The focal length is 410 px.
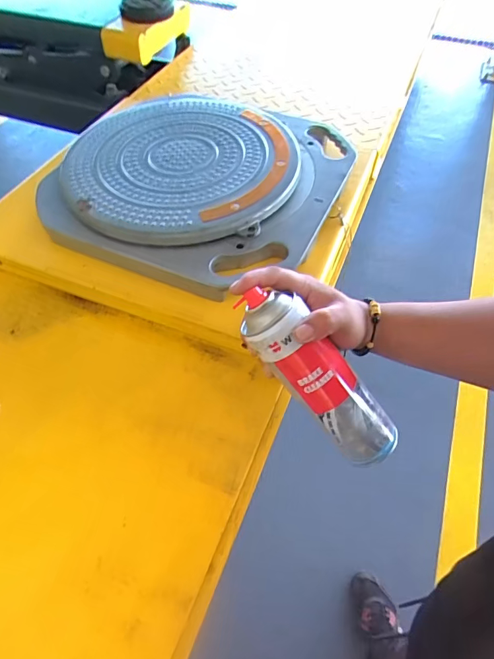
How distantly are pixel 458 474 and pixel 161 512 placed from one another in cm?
132.7

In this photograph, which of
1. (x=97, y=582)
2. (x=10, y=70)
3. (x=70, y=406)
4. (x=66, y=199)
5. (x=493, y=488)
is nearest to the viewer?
(x=97, y=582)

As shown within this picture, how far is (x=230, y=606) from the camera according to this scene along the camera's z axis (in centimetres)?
119.6

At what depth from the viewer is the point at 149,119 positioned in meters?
0.64

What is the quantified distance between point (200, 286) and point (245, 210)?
0.375ft

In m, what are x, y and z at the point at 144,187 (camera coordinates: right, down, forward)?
(-0.134, -0.186, 0.542)

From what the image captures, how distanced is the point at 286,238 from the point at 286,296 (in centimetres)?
16.0

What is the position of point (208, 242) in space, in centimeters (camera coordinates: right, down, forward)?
(-4.7, -10.5, 49.9)

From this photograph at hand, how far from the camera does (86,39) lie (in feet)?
2.76

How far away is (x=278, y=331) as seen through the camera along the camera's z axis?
36.7 cm

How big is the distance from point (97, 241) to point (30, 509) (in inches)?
12.10

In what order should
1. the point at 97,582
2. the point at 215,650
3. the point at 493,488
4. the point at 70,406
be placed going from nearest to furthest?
1. the point at 97,582
2. the point at 70,406
3. the point at 215,650
4. the point at 493,488

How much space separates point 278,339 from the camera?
0.37m

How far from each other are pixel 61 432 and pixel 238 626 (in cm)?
103.7

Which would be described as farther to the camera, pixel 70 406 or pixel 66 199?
pixel 66 199

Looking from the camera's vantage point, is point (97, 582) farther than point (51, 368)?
No

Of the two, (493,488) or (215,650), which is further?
(493,488)

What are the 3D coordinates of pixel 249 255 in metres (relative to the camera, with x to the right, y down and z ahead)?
(0.004, -0.092, 0.512)

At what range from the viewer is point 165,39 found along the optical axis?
103.6 cm

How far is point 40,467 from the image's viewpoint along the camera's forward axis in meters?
0.43

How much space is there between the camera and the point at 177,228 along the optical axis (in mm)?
499

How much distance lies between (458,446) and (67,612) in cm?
141.0

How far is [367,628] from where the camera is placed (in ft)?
3.55
